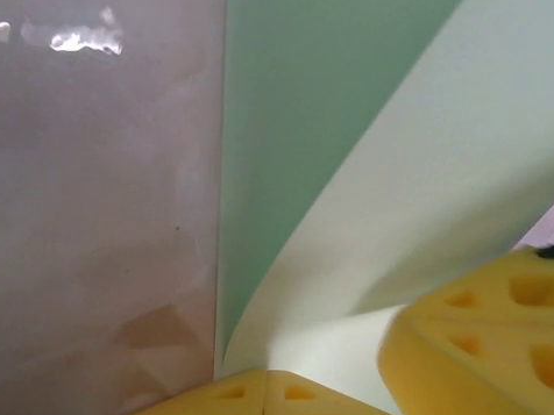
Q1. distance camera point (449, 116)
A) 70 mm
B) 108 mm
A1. A

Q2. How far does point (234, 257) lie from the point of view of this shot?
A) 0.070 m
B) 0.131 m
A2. A

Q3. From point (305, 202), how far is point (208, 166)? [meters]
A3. 0.016 m.

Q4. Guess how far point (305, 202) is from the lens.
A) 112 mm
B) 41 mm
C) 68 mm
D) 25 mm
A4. C

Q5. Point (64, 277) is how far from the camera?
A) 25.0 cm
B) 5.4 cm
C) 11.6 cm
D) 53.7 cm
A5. B

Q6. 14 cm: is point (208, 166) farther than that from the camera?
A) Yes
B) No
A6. B

